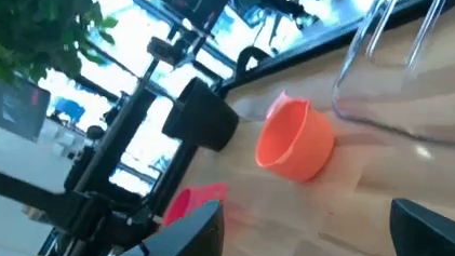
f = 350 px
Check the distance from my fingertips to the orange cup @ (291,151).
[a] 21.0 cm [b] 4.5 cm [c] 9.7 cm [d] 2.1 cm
a

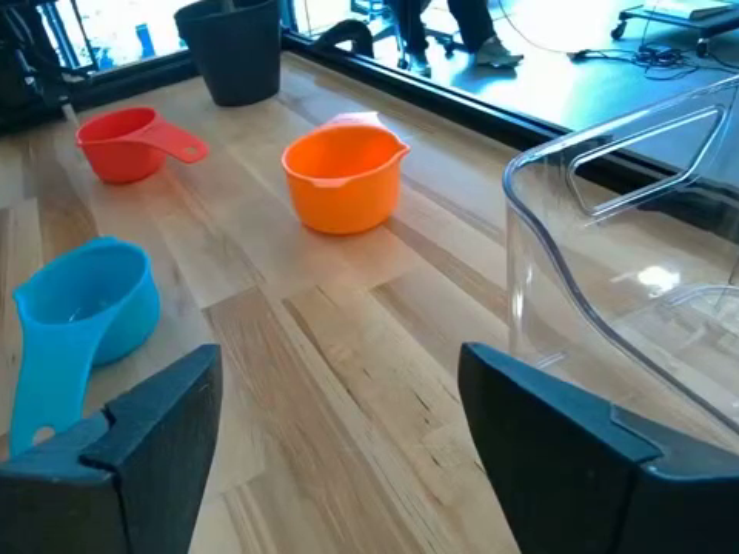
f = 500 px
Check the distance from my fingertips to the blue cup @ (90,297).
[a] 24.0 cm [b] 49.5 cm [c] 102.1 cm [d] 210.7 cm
a

